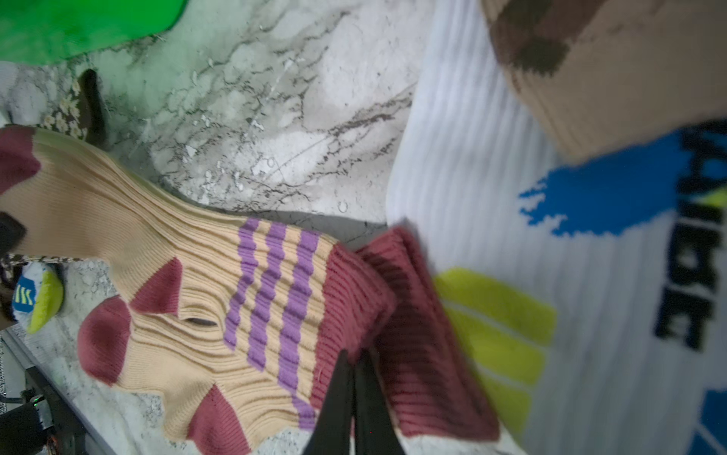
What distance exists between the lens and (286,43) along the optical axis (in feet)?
0.468

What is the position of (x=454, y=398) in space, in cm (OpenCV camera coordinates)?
(3.5, 5.8, 8.8)

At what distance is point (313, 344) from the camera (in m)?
0.131

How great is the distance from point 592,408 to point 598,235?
4.6 centimetres

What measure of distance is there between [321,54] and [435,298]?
0.124 meters

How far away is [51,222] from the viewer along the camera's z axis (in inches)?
6.40

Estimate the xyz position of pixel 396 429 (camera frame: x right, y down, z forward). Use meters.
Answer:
(0.017, 0.075, 0.099)

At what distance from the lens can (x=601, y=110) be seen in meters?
0.072

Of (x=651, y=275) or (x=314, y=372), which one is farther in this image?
(x=314, y=372)

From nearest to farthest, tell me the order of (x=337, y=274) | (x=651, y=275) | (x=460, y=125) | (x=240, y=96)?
(x=651, y=275), (x=460, y=125), (x=337, y=274), (x=240, y=96)

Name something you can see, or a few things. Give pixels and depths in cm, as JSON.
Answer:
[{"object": "check sock", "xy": [630, 78], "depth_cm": 7.0}]

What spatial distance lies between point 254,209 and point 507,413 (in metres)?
0.152

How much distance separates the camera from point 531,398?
80 mm

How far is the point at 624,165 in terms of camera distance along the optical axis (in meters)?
0.069

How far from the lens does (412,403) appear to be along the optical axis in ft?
0.308

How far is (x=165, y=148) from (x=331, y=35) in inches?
6.35

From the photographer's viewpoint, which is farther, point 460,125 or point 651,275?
point 460,125

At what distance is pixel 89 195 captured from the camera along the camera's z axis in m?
0.170
